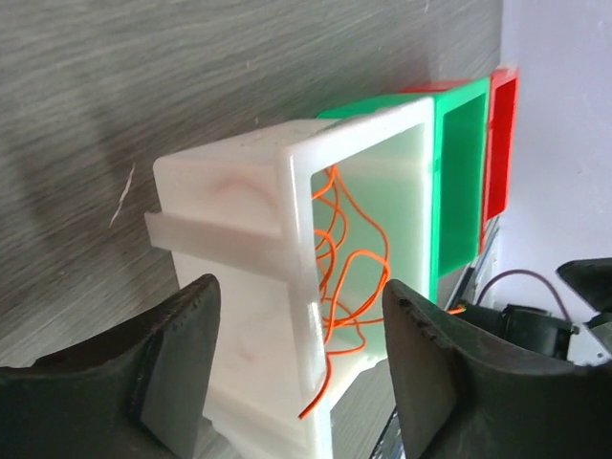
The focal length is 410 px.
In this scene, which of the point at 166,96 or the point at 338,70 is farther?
the point at 338,70

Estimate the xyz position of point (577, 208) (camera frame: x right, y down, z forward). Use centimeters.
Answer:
(49.1, -3.7, 74.4)

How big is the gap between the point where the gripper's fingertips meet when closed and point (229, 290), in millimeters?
28

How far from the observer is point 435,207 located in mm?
232

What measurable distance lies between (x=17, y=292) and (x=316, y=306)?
0.322ft

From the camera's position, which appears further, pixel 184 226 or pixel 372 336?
pixel 372 336

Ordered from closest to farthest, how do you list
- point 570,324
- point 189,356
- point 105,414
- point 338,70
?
1. point 105,414
2. point 189,356
3. point 338,70
4. point 570,324

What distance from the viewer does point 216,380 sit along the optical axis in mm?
190

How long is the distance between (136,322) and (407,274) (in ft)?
0.59

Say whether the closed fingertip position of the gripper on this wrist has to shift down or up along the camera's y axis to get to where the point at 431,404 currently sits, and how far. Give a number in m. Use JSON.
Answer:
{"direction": "down", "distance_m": 0.020}

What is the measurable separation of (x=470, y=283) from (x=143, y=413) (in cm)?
67.8

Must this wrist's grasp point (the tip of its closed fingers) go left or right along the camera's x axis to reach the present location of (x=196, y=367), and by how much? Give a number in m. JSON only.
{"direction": "left", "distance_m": 0.029}

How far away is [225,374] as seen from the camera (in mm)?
184

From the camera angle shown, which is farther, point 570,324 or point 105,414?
point 570,324

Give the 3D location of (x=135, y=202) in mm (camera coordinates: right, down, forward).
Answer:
(-68, -11, 164)

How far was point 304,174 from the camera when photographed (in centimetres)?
12.1

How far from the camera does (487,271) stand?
81.8 centimetres

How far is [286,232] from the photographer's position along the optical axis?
12.5 centimetres

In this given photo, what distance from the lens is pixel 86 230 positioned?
0.15 metres

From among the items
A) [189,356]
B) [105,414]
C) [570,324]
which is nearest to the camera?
[105,414]

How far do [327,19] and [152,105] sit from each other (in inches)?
5.61

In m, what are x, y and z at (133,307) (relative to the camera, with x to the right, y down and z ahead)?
(-0.071, 0.032, 0.170)

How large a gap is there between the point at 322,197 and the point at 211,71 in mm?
101

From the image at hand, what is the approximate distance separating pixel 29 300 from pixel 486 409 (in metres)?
0.14

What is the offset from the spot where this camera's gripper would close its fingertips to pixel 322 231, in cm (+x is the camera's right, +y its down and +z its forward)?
(1.3, -1.7, 11.5)

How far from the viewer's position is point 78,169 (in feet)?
0.47

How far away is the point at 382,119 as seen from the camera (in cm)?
15.7
